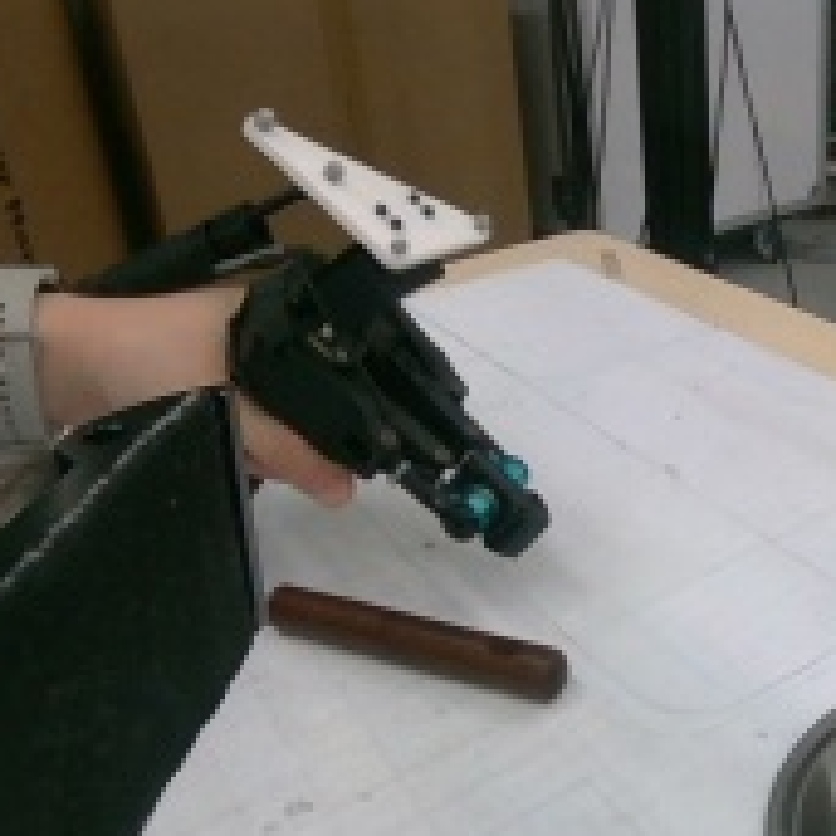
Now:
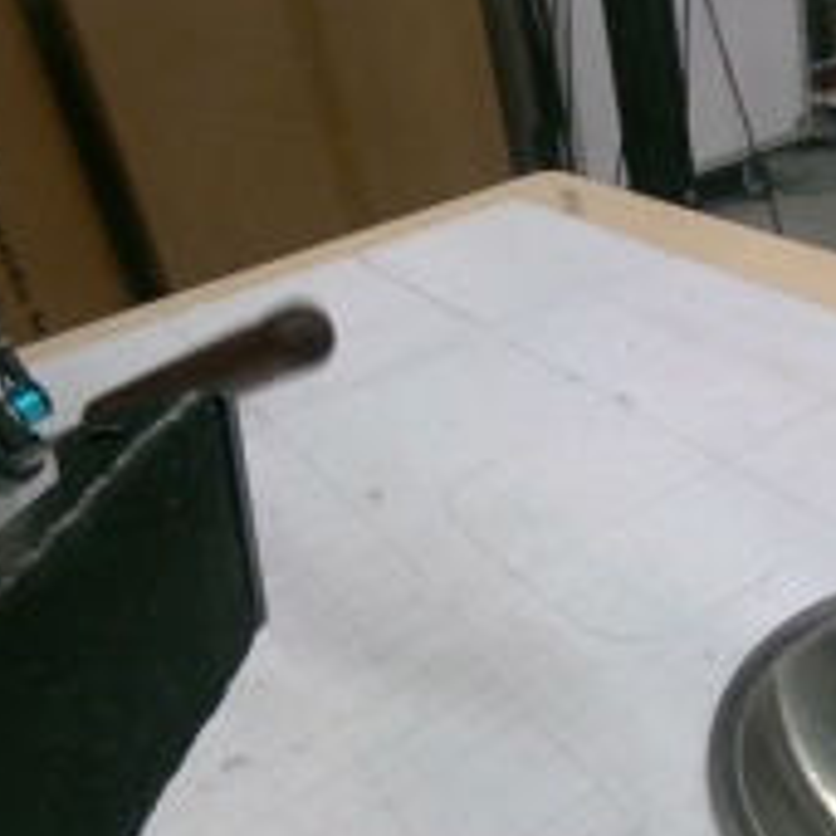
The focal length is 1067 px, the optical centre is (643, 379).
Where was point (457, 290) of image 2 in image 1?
[503, 346]
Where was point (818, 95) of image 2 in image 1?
[834, 166]
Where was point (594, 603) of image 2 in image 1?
[648, 674]
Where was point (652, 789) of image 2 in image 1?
out of view
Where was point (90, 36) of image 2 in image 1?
[132, 54]
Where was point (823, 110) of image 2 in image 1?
out of view
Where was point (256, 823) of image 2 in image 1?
out of view
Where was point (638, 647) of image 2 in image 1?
[692, 721]
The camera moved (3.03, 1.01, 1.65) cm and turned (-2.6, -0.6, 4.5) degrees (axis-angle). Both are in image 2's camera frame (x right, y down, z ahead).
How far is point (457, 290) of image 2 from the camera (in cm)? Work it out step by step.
In image 1: (503, 346)
Lens distortion: small
Without the rotation = (503, 346) rotated by (2.6, 0.6, -4.5) degrees = (510, 308)
Disparity in x = 510 − 457 = 53 px
Pixels from centre = 510 − 643 = -133 px
Depth = (focal length × move right − pixels from centre × move ahead) ÷ disparity = (1067 × 3.03 − (-133) × 1.65) ÷ 53 = (3233.01 − (-219.45)) ÷ 53 = 3452.46 ÷ 53 = 65.1 cm
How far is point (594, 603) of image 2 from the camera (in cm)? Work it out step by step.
In image 1: (648, 674)
Lens distortion: small
Without the rotation = (648, 674) rotated by (2.6, 0.6, -4.5) degrees = (680, 621)
Disparity in x = 680 − 594 = 86 px
Pixels from centre = 680 − 643 = 37 px
Depth = (focal length × move right − pixels from centre × move ahead) ÷ disparity = (1067 × 3.03 − 37 × 1.65) ÷ 86 = (3233.01 − 61.05) ÷ 86 = 3171.96 ÷ 86 = 36.9 cm
